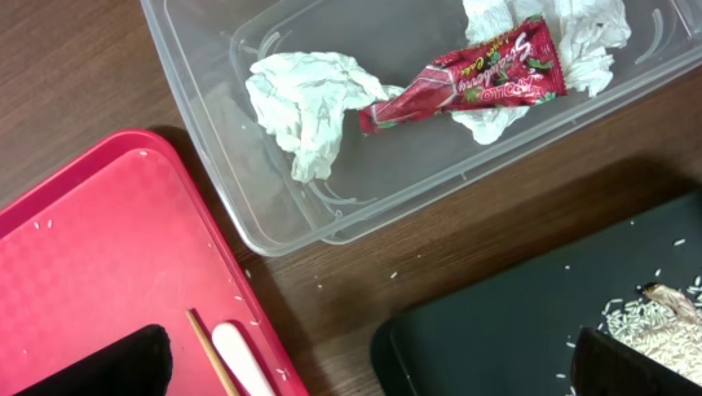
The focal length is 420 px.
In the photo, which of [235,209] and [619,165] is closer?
[235,209]

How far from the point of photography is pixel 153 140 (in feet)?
1.115

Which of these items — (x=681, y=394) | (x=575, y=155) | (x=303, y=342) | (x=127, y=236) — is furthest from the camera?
(x=127, y=236)

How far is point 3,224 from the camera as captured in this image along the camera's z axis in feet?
1.213

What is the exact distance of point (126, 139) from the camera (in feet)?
1.129

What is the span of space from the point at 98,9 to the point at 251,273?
0.866 ft

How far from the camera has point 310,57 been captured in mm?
304

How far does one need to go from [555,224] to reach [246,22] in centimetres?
27.6

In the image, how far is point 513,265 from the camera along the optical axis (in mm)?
292

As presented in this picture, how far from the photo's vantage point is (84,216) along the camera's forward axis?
0.363m

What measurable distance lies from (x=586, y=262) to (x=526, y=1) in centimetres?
18.2

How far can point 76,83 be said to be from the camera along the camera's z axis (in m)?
0.369

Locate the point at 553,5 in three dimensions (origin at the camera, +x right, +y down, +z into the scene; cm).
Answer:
(13.5, -12.7, 26.8)

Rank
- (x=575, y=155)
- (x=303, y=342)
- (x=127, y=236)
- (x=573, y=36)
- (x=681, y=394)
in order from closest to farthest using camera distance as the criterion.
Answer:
1. (x=681, y=394)
2. (x=573, y=36)
3. (x=575, y=155)
4. (x=303, y=342)
5. (x=127, y=236)

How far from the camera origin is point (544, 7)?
27.1 cm

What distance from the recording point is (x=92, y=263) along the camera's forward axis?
36.0 cm

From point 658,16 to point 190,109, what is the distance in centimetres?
31.3

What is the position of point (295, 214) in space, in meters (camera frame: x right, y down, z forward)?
(-0.040, 0.012, 0.307)

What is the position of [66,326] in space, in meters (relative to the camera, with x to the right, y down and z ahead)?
(-0.239, 0.108, 0.364)

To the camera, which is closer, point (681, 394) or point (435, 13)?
point (681, 394)

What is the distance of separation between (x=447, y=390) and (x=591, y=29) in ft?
0.869

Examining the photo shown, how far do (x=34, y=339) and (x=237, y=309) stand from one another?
0.188 metres

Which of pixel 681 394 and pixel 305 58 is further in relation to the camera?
pixel 305 58
